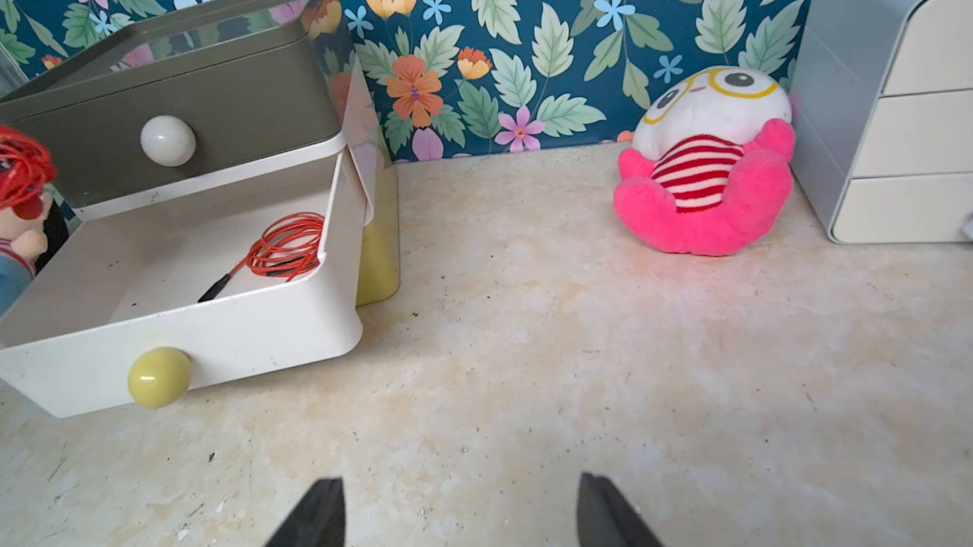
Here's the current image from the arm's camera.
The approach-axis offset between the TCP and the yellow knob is 5 in.
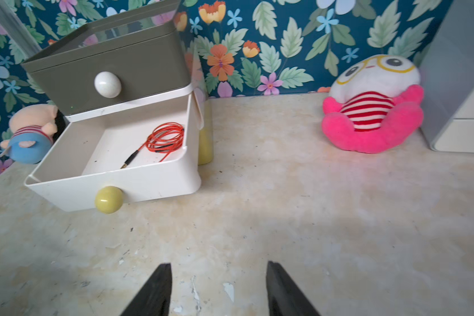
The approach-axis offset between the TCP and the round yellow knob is 4 in.
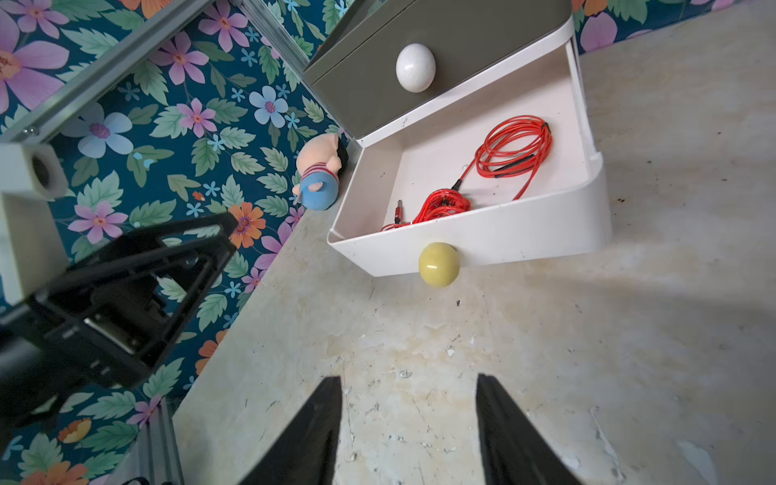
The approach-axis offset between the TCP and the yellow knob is 3 in.
